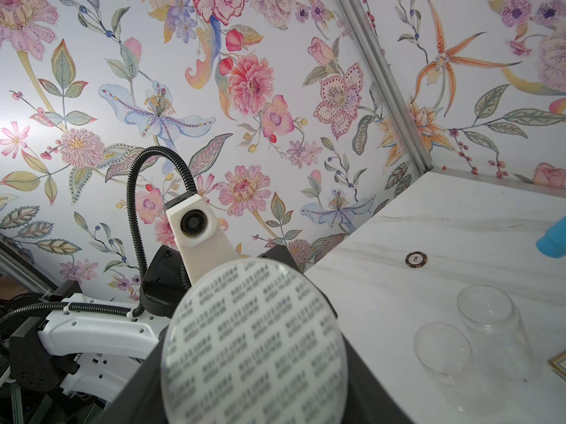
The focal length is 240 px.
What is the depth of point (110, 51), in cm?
55.4
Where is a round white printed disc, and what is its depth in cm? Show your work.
Position in the image: (254, 361)
Edges: (164, 344), (344, 344)
Apparent size = 344 - 164 = 180 px
Actual size ≈ 5.2 cm
Depth = focal length · actual size / apparent size = 240 · 5.2 / 180 = 6.9 cm
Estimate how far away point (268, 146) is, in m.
0.671
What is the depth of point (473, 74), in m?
0.462
